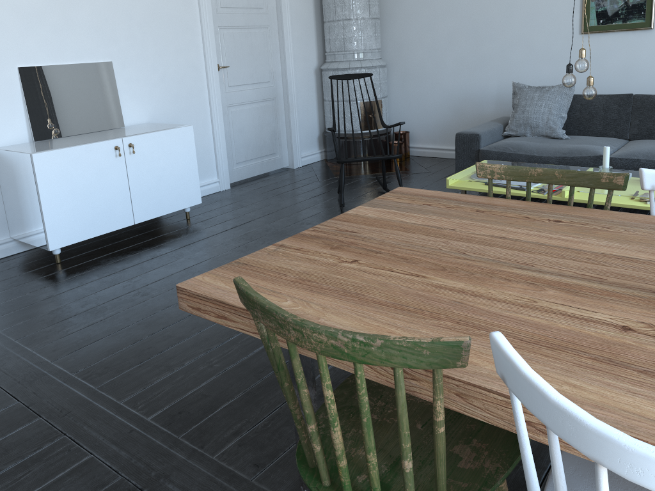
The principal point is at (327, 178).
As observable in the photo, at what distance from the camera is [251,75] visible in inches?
217

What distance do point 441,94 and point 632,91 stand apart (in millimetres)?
1806

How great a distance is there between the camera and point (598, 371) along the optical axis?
88 cm

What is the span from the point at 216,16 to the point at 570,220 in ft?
13.8

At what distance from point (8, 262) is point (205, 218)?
1358 millimetres

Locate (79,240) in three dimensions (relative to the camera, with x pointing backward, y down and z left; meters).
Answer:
(-3.63, 0.40, 1.60)

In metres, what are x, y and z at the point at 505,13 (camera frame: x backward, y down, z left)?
(-5.38, -1.57, -1.70)

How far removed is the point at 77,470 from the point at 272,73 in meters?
4.47

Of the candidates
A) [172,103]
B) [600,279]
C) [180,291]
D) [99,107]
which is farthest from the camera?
[172,103]

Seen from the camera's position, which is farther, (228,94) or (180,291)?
(228,94)

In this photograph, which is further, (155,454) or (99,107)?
(99,107)

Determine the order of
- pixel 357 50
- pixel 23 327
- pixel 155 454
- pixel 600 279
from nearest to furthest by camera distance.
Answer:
1. pixel 600 279
2. pixel 155 454
3. pixel 23 327
4. pixel 357 50

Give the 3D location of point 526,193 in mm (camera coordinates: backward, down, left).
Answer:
(-1849, 49, -654)

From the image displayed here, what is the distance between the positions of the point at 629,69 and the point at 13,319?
4911 millimetres

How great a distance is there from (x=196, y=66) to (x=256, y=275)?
391cm

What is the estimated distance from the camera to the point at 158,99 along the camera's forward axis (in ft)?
15.3

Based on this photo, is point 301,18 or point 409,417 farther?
point 301,18

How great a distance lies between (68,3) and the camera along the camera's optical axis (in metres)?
4.00

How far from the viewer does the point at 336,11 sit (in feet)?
19.0

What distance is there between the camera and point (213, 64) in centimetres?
504

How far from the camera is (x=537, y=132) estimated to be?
4722mm

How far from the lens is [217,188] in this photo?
5.21m

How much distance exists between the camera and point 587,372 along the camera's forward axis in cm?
88
